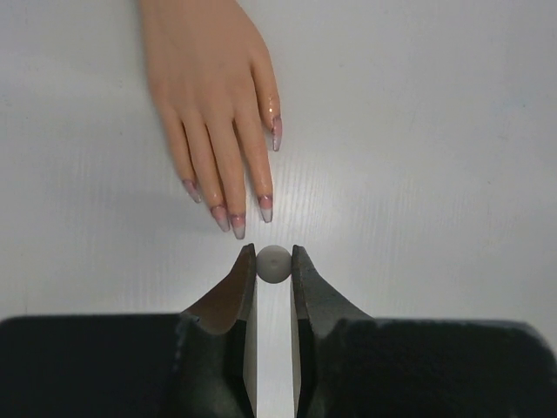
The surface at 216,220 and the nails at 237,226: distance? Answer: Best guess: 0.7 inches.
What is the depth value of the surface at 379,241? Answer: The surface at 379,241 sits about 11.4 inches away.
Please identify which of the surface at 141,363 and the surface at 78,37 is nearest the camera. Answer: The surface at 141,363 sits closer.
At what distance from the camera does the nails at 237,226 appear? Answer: Close to 10.0 inches.
